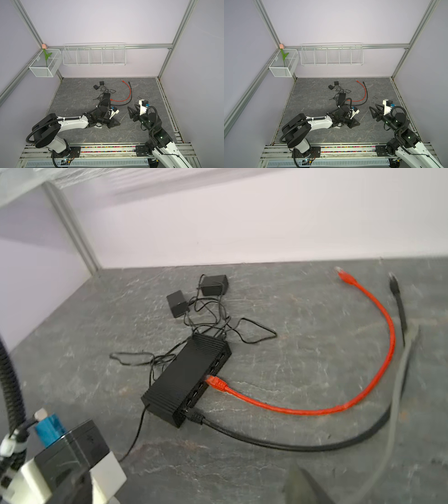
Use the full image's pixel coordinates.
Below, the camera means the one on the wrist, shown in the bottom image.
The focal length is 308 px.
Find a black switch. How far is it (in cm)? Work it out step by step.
Pixel: (187, 379)
Endpoints: (157, 416), (215, 336)
Span in pixels = √((215 − 157)² + (416 − 336)²) = 99 px
Actual span ≈ 14.7 cm
Depth = focal length × actual span / span in pixels = 308 × 14.7 / 99 = 45.7 cm
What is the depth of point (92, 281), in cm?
91.3
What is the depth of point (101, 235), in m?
0.907
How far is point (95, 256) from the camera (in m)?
0.972
